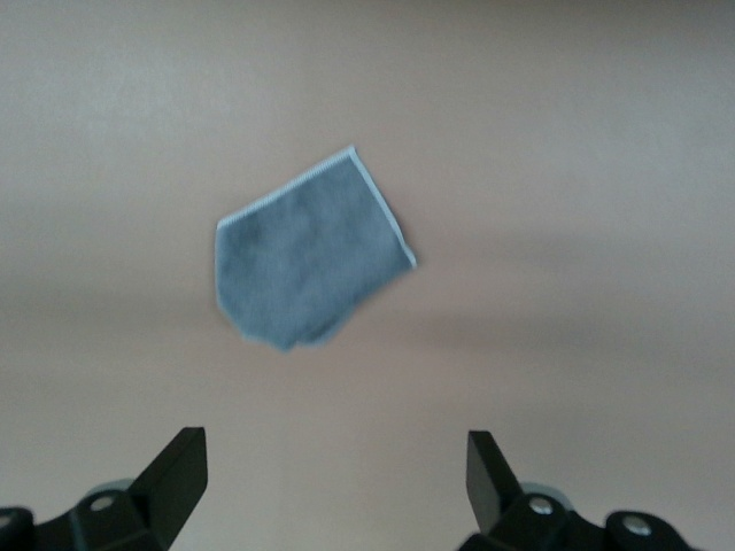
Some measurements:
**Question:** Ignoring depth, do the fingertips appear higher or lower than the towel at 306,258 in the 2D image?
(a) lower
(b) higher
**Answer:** a

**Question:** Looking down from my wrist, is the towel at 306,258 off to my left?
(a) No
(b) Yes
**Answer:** b

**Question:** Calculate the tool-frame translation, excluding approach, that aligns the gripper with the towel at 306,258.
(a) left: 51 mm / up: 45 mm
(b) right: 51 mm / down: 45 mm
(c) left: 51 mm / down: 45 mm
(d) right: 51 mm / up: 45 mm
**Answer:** a

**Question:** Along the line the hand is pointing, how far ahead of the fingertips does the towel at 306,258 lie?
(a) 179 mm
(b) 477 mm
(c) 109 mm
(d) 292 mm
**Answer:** d

